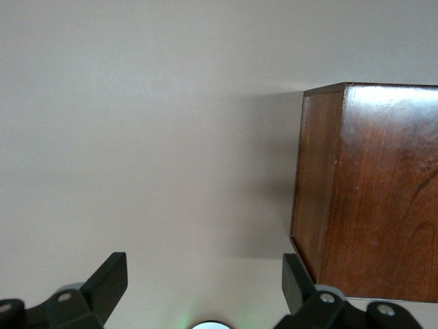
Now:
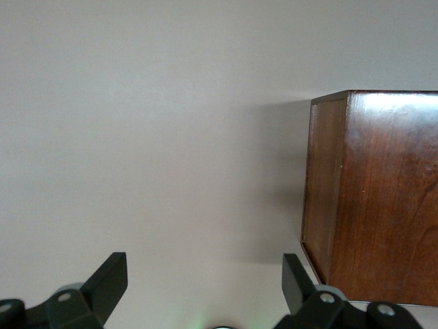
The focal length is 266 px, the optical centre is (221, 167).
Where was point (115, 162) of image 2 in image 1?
[97, 154]
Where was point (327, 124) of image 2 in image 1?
[321, 117]
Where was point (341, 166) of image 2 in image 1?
[336, 161]
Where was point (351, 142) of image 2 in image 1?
[346, 136]
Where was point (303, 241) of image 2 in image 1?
[292, 236]
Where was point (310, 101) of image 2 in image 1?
[302, 92]
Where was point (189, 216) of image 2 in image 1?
[176, 210]
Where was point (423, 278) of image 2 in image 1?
[412, 274]
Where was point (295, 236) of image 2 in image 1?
[284, 231]
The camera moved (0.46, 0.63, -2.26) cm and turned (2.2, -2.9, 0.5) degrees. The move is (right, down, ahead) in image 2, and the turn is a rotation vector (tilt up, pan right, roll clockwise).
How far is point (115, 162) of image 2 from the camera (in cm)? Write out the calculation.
Match in image 1: (97, 154)
Lens distortion: small
With the camera's turn undone = (97, 154) rotated by (-2.2, 2.9, -0.5) degrees = (113, 165)
Parallax in y = 165 - 162 = 3 px, too small to triangulate
Depth: about 65.1 cm
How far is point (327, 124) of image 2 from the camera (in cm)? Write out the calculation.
Match in image 1: (321, 117)
Lens distortion: small
With the camera's turn undone = (321, 117) rotated by (-2.2, 2.9, -0.5) degrees = (336, 126)
Parallax in x = 336 - 327 = 9 px, too small to triangulate
Depth: about 47.7 cm
